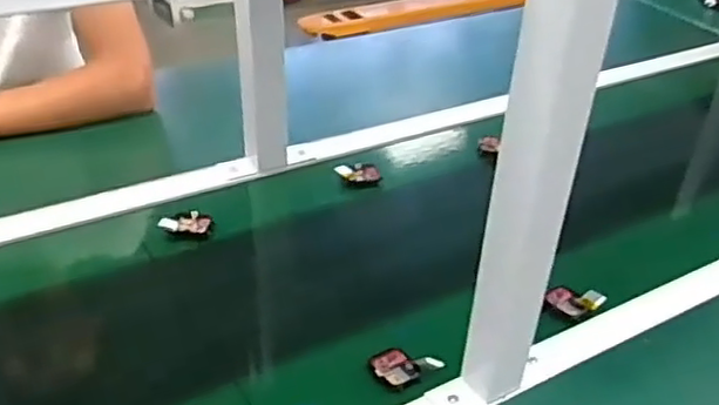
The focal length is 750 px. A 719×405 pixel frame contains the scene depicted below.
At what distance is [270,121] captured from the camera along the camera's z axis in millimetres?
886

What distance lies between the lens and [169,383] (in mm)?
1286

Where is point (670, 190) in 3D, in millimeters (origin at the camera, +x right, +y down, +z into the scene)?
(690, -23, 1636)

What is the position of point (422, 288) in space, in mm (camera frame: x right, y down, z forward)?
(83, 112, 958)

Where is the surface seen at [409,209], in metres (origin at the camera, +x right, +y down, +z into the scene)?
(0.063, 0.011, 0.915)

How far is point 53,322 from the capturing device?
123.7 centimetres

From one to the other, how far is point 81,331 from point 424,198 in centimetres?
67.7

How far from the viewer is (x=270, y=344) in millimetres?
1069

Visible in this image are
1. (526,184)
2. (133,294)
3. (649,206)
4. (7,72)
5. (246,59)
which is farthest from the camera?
(649,206)

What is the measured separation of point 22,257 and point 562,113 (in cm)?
100.6

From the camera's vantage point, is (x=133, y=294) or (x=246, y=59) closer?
(x=246, y=59)

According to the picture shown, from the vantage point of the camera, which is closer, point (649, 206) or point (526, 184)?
point (526, 184)

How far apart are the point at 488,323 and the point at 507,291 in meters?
0.035

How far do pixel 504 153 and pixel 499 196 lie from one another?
0.113 ft

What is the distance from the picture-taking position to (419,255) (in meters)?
0.940

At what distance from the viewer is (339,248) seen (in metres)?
0.971

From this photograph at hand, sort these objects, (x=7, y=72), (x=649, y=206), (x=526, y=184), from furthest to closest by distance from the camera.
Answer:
1. (x=649, y=206)
2. (x=7, y=72)
3. (x=526, y=184)

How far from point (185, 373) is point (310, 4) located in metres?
1.822

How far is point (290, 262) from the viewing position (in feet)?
3.245

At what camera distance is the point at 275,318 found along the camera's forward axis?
1038 mm

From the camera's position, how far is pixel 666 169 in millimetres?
1623

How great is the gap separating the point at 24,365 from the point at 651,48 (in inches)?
51.38
